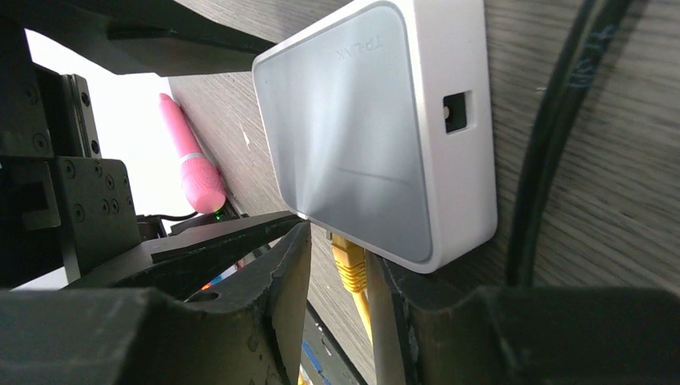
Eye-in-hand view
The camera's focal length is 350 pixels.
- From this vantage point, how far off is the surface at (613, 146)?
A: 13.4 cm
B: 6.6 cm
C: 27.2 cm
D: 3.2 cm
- B
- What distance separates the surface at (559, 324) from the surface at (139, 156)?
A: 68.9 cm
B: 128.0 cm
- A
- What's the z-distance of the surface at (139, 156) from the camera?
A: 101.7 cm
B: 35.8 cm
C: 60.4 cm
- C
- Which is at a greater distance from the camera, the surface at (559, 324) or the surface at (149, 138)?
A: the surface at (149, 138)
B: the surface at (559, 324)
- A
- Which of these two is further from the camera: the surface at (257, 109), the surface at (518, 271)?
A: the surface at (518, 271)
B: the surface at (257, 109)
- B
